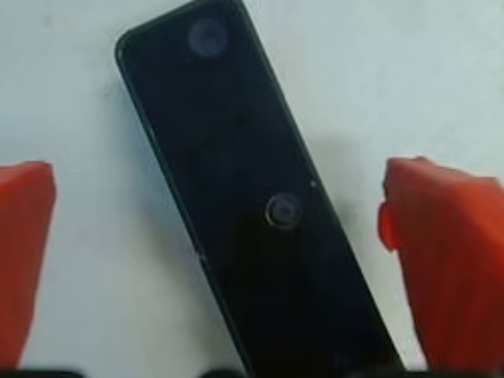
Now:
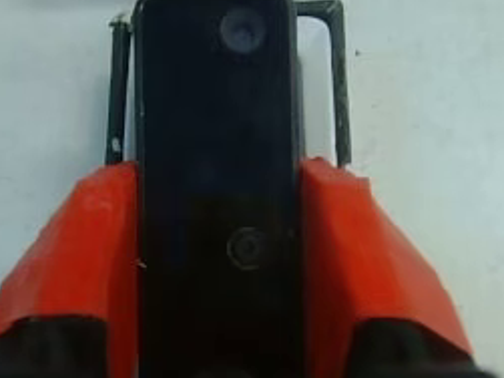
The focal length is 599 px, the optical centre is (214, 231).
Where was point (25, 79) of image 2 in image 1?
out of view
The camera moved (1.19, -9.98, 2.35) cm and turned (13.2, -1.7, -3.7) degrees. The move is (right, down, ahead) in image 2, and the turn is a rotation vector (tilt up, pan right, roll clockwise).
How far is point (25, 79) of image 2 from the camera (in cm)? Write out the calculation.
Same point in image 1: out of view, so can't triangulate
Estimated depth ~ 15.0 cm
